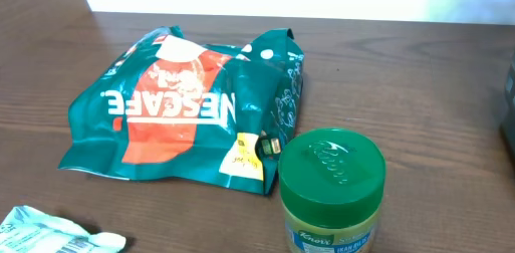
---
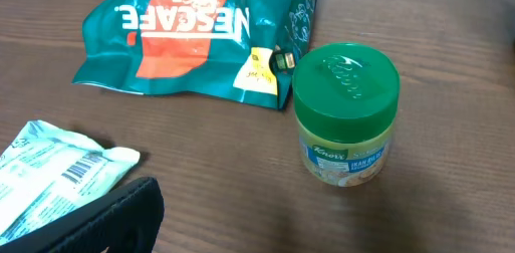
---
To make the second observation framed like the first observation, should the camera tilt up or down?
Up

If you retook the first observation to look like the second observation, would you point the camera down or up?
Down

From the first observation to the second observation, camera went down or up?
Down

